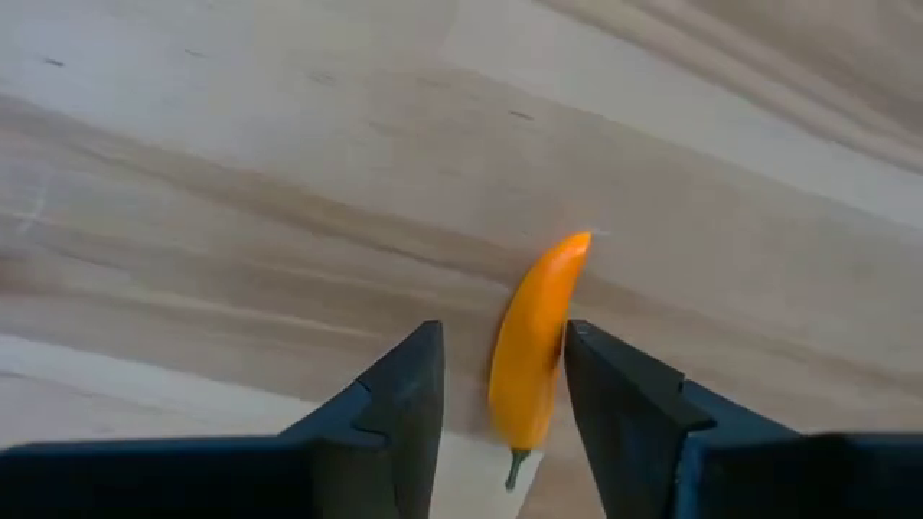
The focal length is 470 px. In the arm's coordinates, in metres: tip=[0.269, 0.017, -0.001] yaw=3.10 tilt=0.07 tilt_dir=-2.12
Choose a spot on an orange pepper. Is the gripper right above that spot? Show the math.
Orange pepper: at (527, 352)
Where the gripper would land: (516, 338)
Gap right in the picture ≈ 0.002 m
Gap up in the picture ≈ -0.004 m
Picture right, in the arm's axes = (cos(yaw), sin(yaw)) = (cos(3.10), sin(3.10)) = (-0.999, 0.042)
Picture up, in the arm's axes = (-sin(yaw), cos(yaw)) = (-0.042, -0.999)
Move = gap right × picture right + gap up × picture up = 0.002 × (-0.999, 0.042) + (-0.004) × (-0.042, -0.999) = (-0.002, 0.004) m
New position = tip + move = (0.269, 0.017) + (-0.002, 0.004) = (0.267, 0.021) m
Distance to move = √((-0.002)² + 0.004²) = 0.004 m
Lined up (within 0.02 m)? 0.004 < 0.02, so yes
